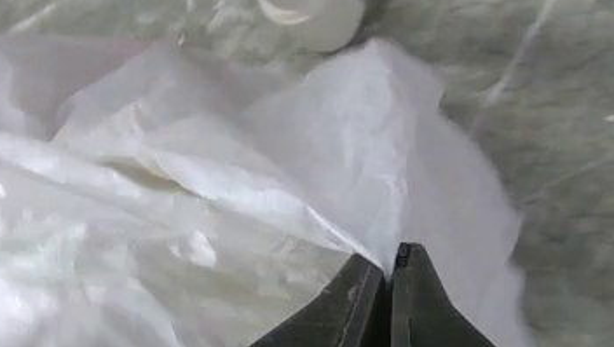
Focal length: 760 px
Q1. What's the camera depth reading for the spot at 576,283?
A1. about 11.4 in

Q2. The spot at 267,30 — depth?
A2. about 14.6 in

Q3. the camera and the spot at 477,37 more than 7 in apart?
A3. yep

